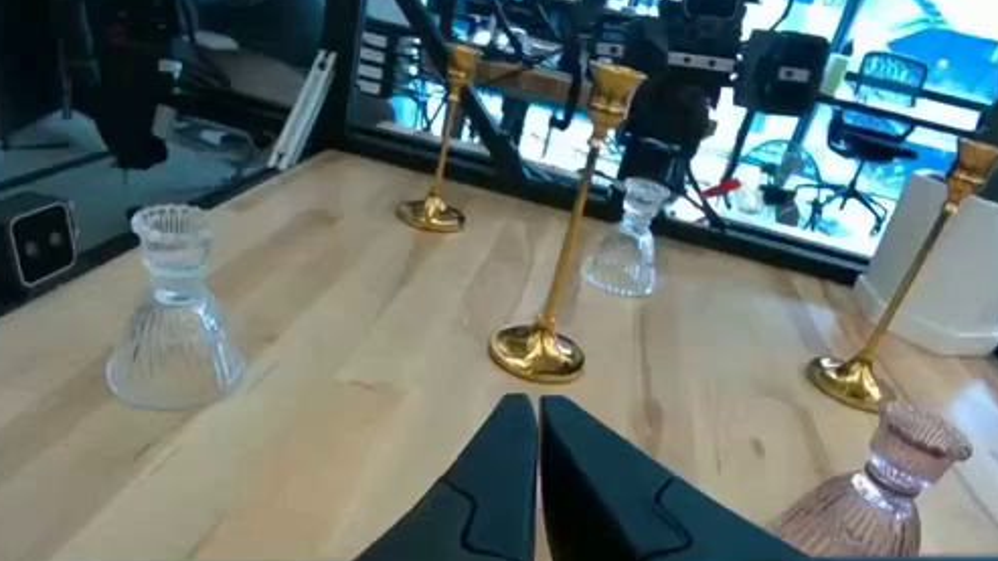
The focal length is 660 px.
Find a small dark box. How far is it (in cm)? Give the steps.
Pixel: (19, 223)
Edge pixels: (15, 196), (31, 287)
Span in pixels = sqrt((31 - 15)**2 + (287 - 196)**2) = 92 px
Real span ~ 5.3 cm
Distance from the camera = focal length * real span / span in pixels = 660 * 5.3 / 92 = 38.0 cm
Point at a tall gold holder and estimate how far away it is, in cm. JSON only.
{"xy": [537, 353], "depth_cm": 44.2}
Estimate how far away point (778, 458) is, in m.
0.41
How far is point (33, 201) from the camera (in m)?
0.38
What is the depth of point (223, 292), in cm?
44.6
